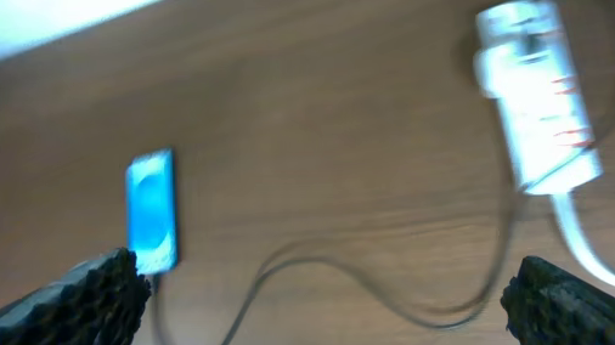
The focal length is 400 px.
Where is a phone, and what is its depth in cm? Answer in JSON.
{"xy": [151, 169], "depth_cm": 55.8}
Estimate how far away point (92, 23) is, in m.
0.694
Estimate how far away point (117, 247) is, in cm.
55.1
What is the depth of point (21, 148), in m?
0.668
